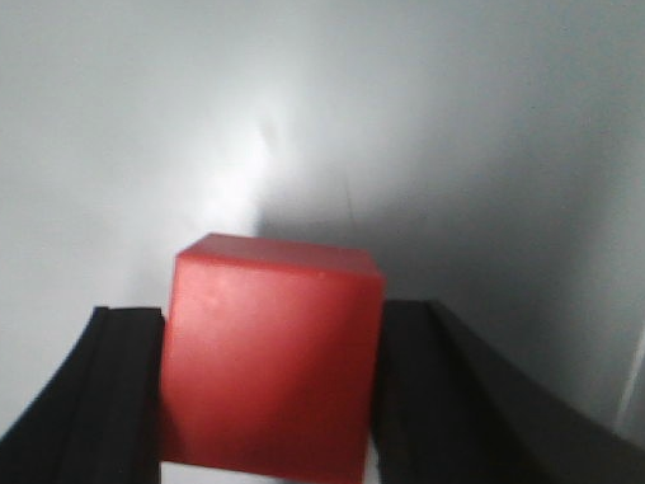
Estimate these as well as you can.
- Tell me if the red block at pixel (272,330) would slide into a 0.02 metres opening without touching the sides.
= No
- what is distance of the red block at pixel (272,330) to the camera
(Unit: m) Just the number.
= 0.098
